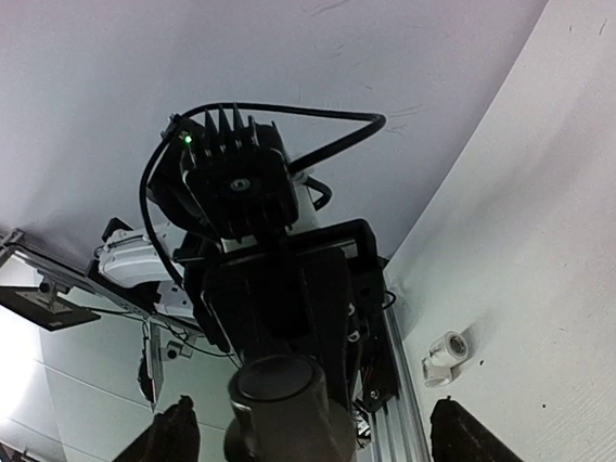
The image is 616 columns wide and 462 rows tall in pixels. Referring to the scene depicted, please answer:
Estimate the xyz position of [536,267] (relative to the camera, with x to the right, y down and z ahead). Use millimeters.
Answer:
(236, 37, 336)

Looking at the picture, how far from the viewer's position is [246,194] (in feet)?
0.47

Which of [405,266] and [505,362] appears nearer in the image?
[505,362]

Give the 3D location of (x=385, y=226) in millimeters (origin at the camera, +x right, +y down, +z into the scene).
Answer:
(137, -9, 653)

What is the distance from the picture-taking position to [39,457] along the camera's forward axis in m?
2.27

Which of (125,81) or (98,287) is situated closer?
(98,287)

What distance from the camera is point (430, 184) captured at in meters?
0.61

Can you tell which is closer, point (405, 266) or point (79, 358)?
point (405, 266)

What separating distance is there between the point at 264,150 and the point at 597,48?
1.465 feet

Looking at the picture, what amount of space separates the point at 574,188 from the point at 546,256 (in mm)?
78

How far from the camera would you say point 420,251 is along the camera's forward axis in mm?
580

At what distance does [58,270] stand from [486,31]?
0.94 metres

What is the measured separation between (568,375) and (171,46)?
2.105 ft

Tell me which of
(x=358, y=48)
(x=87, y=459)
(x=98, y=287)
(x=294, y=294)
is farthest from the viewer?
(x=87, y=459)

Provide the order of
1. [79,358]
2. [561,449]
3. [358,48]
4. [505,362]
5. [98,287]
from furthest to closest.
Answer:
[79,358]
[358,48]
[98,287]
[505,362]
[561,449]

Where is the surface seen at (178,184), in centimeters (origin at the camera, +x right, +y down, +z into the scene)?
(-8.1, -2.9, 22.4)

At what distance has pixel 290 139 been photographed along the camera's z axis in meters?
0.58

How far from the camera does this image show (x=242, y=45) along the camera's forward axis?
0.50m

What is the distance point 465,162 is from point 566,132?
0.20m

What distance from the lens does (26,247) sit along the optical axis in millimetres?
682

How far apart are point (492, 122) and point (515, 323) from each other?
313 millimetres

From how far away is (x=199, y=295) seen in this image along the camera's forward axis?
0.626 feet

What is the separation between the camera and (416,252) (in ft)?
1.93
